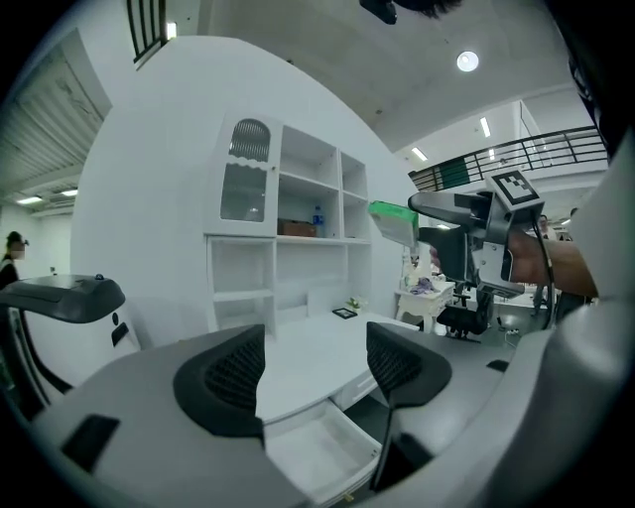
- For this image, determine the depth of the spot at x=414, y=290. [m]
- I'd estimate 1.535m.
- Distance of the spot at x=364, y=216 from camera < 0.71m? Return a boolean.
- false
